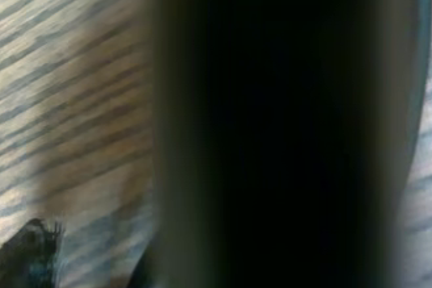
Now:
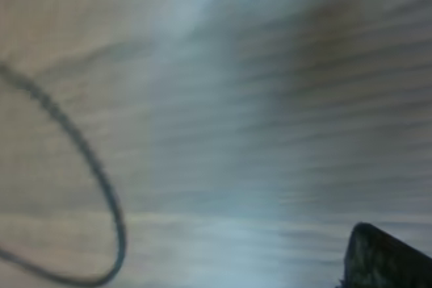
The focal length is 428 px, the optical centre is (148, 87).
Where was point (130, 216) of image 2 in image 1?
out of view
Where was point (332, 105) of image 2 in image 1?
out of view
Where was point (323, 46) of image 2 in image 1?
out of view
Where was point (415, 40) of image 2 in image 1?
out of view
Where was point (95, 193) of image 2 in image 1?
out of view
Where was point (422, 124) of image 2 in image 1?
out of view
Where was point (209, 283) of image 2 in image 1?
out of view
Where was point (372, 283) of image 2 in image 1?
on the gripper
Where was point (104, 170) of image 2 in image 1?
out of view
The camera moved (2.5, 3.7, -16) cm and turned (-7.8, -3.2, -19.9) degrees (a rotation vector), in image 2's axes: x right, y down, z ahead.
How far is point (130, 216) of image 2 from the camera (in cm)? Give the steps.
Match in image 1: out of view, so can't triangulate
Depth ≈ 29.1 cm
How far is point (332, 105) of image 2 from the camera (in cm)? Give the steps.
Match in image 1: out of view, so can't triangulate
Depth ≈ 22.7 cm
